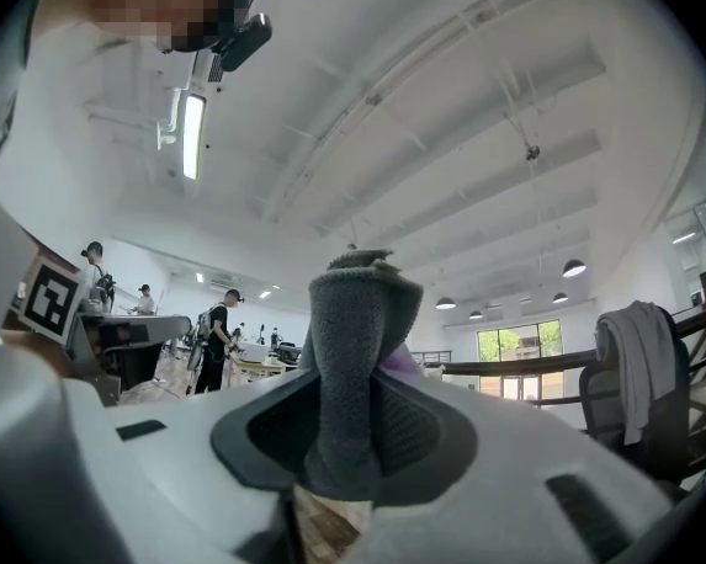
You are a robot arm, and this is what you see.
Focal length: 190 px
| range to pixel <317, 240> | 4.29 meters |
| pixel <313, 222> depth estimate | 3.84 meters |
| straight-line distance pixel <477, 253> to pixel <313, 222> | 4.17 meters |
